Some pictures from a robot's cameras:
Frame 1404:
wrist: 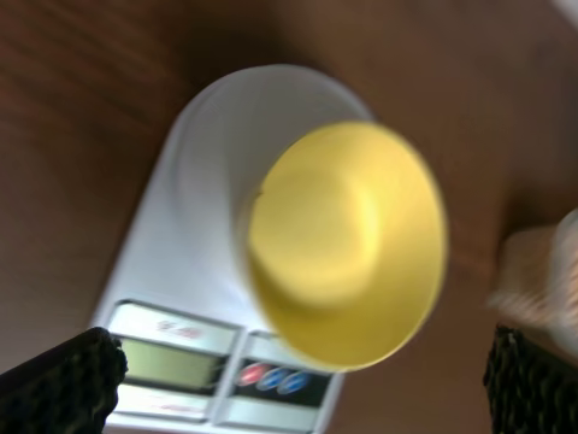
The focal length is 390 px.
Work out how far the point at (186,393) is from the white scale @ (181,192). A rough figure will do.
11 centimetres
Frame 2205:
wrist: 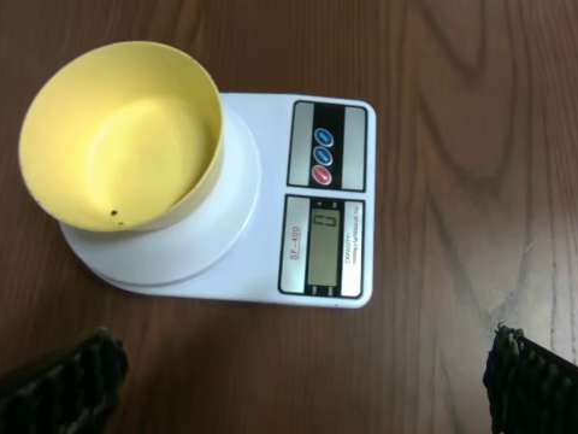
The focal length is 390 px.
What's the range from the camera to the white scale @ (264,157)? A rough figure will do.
28 centimetres
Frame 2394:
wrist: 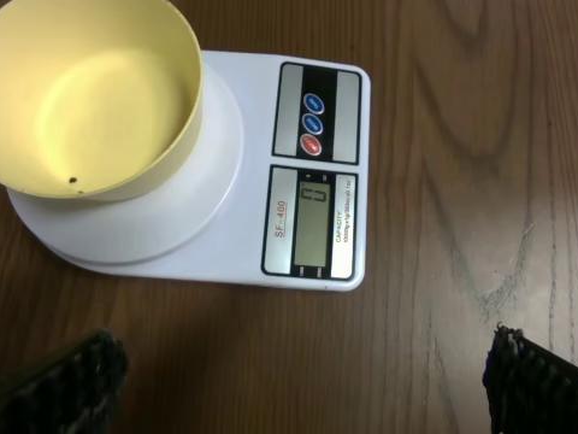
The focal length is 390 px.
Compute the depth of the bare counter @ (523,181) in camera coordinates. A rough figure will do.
26 centimetres
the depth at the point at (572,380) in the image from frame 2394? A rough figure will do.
7 centimetres
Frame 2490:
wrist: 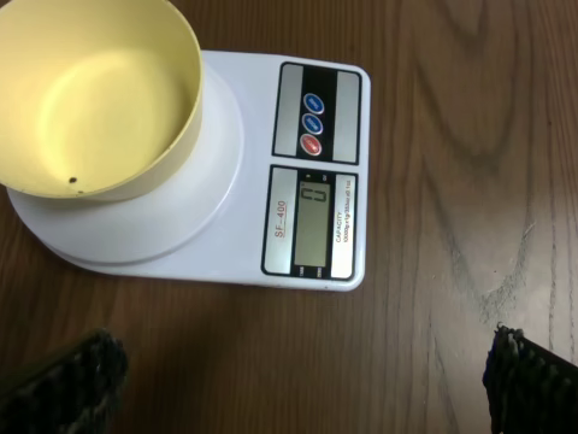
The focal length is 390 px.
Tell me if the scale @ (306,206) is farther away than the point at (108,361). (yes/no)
Yes
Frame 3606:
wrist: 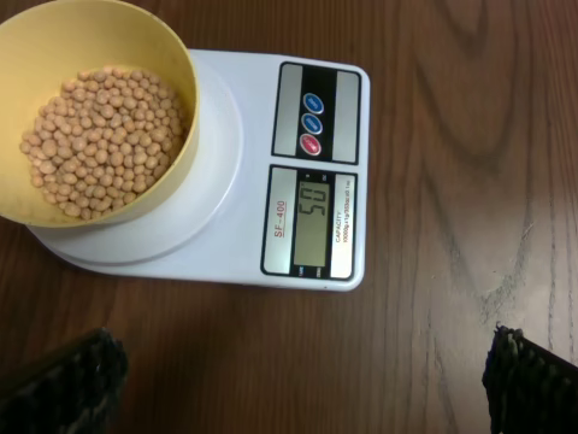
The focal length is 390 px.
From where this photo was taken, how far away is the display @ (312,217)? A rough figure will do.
24 centimetres
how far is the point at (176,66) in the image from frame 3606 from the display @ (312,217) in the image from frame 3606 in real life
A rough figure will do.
11 centimetres
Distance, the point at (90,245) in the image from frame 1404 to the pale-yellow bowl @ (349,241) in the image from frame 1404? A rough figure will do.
14 centimetres
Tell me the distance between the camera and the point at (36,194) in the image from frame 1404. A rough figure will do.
20 centimetres
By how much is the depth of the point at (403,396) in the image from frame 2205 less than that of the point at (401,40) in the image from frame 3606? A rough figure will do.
4 centimetres
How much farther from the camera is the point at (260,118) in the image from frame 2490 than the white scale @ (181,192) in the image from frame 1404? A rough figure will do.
5 centimetres
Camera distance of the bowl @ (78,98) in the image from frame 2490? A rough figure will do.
23 centimetres
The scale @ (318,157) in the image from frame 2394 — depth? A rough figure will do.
25 centimetres
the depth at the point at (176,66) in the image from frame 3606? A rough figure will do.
21 centimetres
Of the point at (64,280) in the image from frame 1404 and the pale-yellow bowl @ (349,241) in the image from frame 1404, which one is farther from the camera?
The pale-yellow bowl @ (349,241) in the image from frame 1404
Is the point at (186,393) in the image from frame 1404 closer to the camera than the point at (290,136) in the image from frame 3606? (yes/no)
Yes
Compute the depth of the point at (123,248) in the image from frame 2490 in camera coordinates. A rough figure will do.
22 centimetres
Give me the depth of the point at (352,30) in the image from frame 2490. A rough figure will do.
29 centimetres
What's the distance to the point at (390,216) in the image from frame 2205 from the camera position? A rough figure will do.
28 centimetres
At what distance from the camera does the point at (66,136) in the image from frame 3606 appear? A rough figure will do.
22 centimetres
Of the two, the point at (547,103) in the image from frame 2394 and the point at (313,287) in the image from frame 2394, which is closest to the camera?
The point at (313,287) in the image from frame 2394
